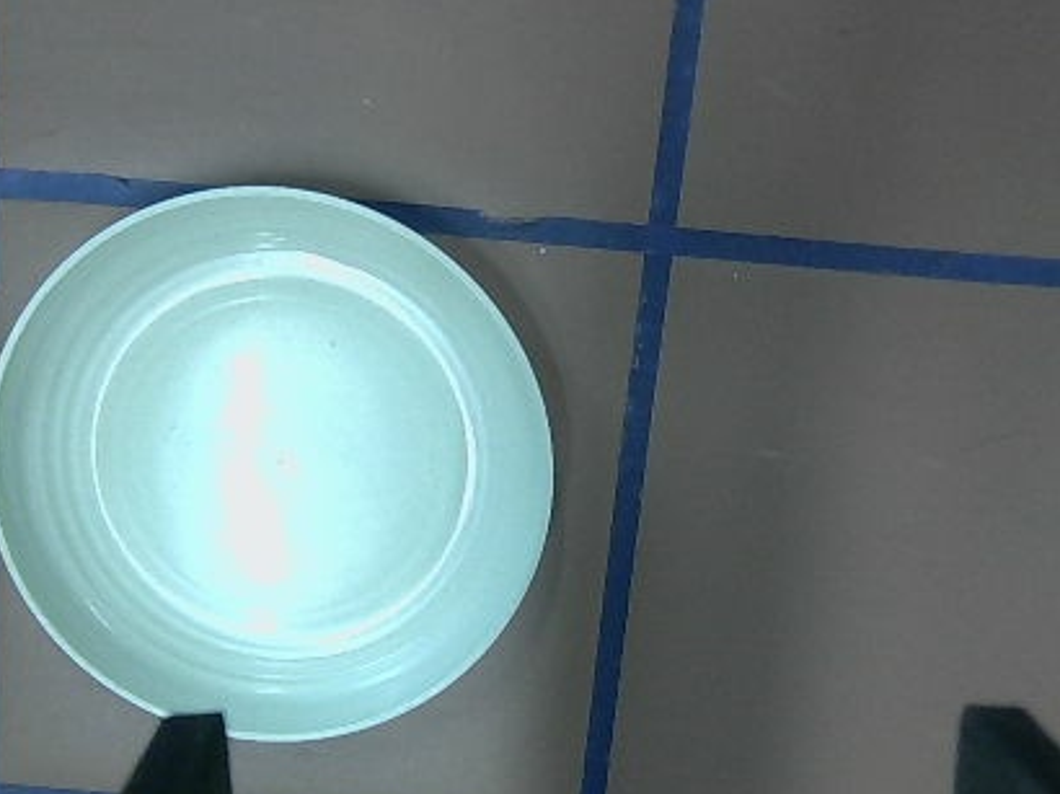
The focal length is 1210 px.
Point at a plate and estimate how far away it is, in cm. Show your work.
Pixel: (267, 440)
Endpoints: (267, 187), (267, 738)
Span in pixels = 738 - 187 = 551 px
Real span ≈ 19.7 cm
Distance = focal length · real span / span in pixels = 1210 · 19.7 / 551 = 43.3 cm
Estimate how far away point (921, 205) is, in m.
0.421
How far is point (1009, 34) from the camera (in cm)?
40.7
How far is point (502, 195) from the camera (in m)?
0.421
